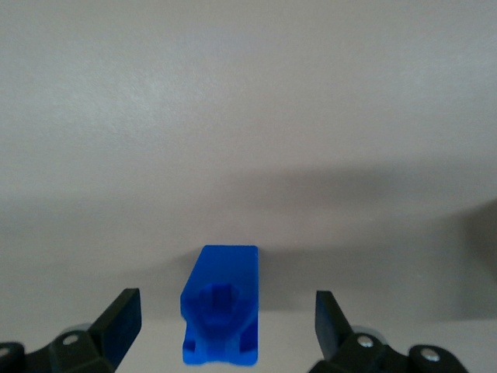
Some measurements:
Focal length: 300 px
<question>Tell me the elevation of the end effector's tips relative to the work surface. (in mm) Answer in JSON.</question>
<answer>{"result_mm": 93}</answer>
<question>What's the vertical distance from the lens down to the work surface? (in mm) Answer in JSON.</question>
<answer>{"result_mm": 238}</answer>
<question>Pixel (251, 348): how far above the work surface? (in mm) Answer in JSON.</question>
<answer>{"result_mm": 86}</answer>
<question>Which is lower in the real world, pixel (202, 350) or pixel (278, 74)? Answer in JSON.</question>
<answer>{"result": "pixel (278, 74)"}</answer>
